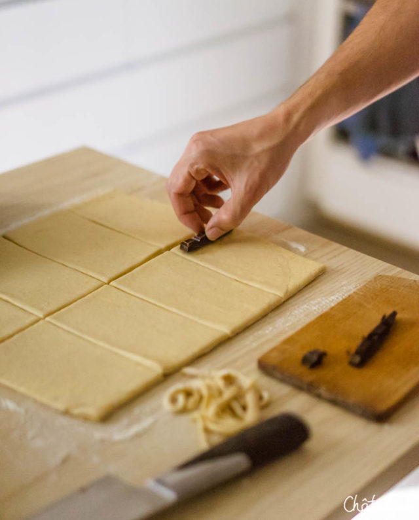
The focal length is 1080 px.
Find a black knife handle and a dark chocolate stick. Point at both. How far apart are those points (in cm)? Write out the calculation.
Black knife handle: at (261, 441), depth ≈ 69.3 cm
Dark chocolate stick: at (372, 341), depth ≈ 77.5 cm
Difference in the image plane ≈ 10.2 cm
Depth difference = 77.5 - 69.3 = 8.2 cm
Total distance = √(difference in the image plane² + depth difference²) = √(10.2² + 8.2²) = 13.1 cm
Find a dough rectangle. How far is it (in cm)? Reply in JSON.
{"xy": [138, 328], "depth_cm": 81.4}
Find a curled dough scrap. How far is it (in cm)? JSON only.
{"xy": [217, 402], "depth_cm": 73.4}
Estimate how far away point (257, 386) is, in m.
0.756
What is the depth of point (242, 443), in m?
0.691
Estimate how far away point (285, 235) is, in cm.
96.4
